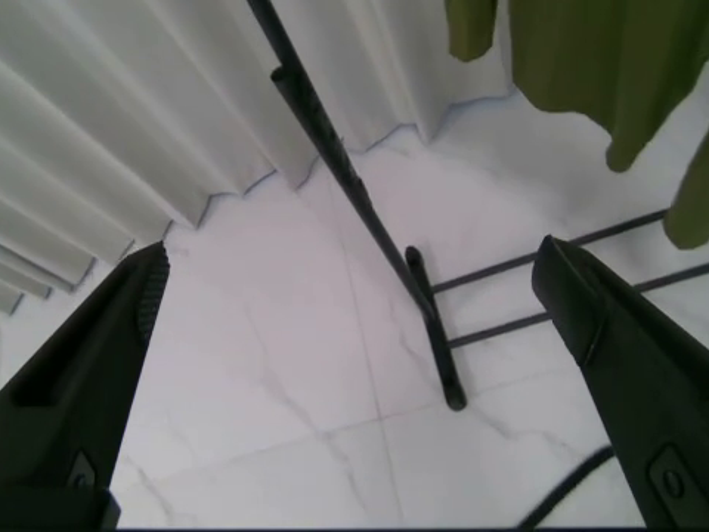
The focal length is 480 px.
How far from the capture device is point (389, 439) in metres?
1.035

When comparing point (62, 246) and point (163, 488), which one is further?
point (62, 246)

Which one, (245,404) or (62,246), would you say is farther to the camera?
(62,246)

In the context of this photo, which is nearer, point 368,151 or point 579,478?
point 579,478

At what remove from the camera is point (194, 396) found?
4.096ft

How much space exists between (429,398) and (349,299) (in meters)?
0.325

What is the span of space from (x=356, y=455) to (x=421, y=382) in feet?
0.704

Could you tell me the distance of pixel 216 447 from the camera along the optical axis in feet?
3.799

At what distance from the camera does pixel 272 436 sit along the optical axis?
1.124 m

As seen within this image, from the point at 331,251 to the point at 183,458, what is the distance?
2.167 ft

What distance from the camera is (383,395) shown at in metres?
1.087

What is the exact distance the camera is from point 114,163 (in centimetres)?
125.8

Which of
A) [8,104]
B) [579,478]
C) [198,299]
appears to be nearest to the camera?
[579,478]

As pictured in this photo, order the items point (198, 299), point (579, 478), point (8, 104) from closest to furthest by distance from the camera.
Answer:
point (579, 478), point (8, 104), point (198, 299)

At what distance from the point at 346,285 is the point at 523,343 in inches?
17.69

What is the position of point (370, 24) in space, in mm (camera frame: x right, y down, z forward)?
(35, -575, 1142)

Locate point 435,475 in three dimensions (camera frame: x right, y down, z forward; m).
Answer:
(0.160, 0.421, 0.970)

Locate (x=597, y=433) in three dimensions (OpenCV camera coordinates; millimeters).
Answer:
(446, 311, 916)

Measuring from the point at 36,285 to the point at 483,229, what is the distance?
150.4 centimetres

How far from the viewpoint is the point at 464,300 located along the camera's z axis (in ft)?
3.704

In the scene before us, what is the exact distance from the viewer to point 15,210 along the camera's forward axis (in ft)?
4.419

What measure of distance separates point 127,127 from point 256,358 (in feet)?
2.323

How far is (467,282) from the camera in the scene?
114.4 centimetres
